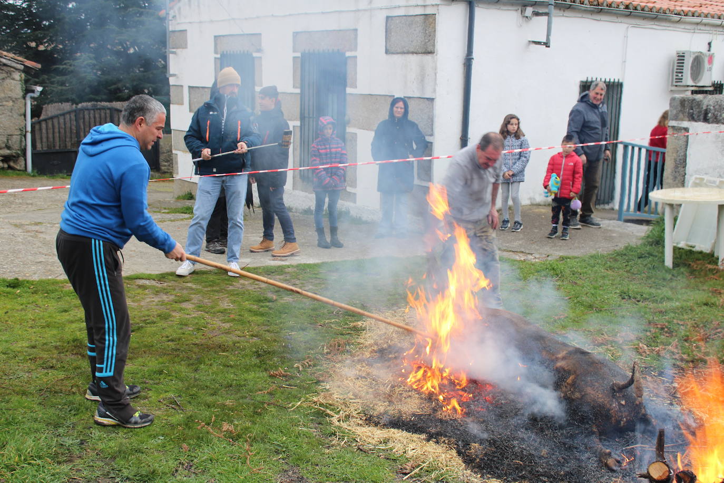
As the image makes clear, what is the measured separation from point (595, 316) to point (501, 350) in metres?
2.12

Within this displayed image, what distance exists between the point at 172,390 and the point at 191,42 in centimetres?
1116

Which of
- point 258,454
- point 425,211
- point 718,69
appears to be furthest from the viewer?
point 718,69

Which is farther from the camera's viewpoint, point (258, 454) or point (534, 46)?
point (534, 46)

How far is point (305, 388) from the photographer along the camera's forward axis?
4859 millimetres

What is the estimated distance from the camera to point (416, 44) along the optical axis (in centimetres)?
989

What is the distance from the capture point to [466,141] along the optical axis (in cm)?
1005

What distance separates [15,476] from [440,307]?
3054 mm

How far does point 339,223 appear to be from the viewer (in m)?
11.1

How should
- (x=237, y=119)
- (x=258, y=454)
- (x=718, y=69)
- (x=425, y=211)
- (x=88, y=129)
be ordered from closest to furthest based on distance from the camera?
(x=258, y=454) < (x=237, y=119) < (x=425, y=211) < (x=718, y=69) < (x=88, y=129)

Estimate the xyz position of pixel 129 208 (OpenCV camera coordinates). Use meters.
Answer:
(-1.43, -0.20, 4.11)

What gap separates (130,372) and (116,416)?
0.81 metres

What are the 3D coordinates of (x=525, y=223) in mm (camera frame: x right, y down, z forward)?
(2591, -289, 10633)

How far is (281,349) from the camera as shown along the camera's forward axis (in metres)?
5.56

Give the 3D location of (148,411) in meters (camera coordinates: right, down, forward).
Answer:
(-1.41, 1.12, 4.42)

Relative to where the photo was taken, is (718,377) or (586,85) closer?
(718,377)

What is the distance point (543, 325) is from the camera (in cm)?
623

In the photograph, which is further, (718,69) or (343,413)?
(718,69)

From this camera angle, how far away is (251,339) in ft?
18.9

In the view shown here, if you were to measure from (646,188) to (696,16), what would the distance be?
11.7 feet

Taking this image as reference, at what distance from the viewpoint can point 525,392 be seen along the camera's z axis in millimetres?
4531

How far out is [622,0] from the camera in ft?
37.7

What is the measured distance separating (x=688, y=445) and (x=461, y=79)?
276 inches
